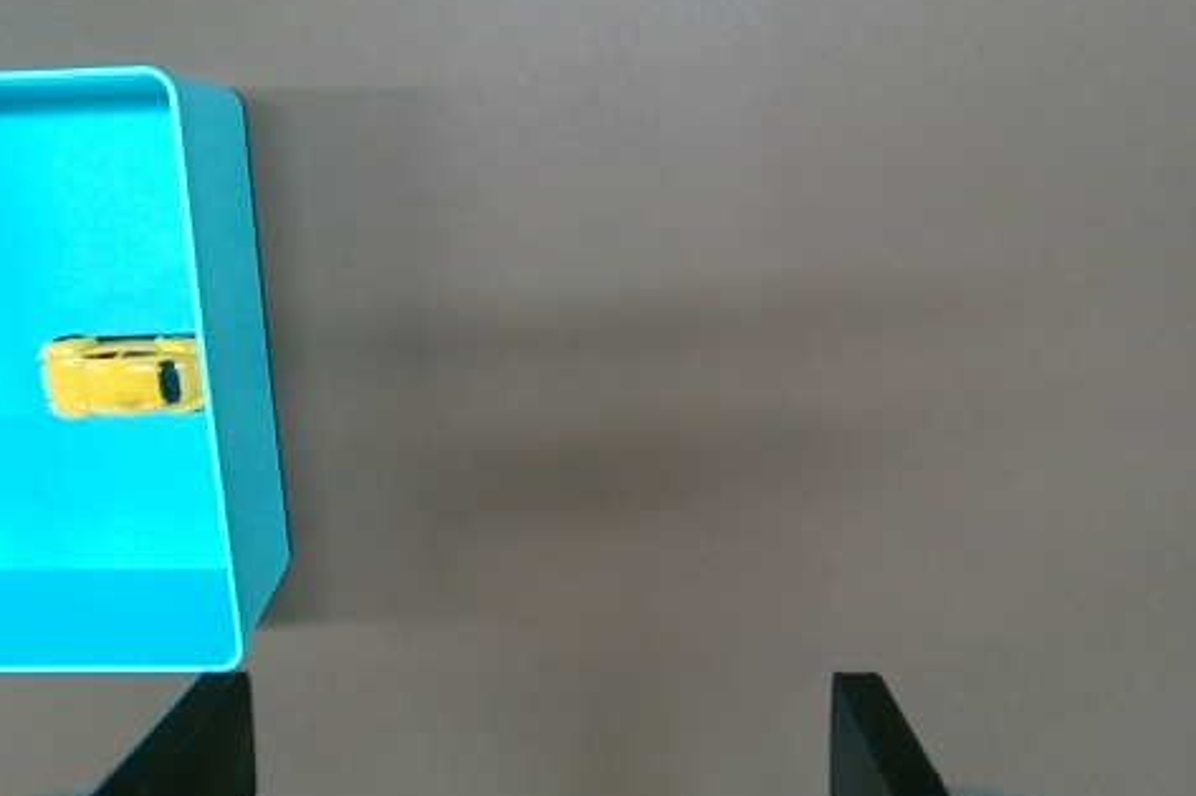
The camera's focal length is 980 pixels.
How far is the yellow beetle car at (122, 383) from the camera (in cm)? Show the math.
Real size ≈ 4.4 cm
Endpoints: (120, 337), (124, 412)
Apparent size = √((124 − 120)² + (412 − 337)²) = 75 px
Depth = focal length × real size ÷ apparent size = 980 × 4.4 ÷ 75 = 57.5 cm
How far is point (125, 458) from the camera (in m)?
0.610
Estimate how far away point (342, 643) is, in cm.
63.5
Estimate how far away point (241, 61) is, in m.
0.551
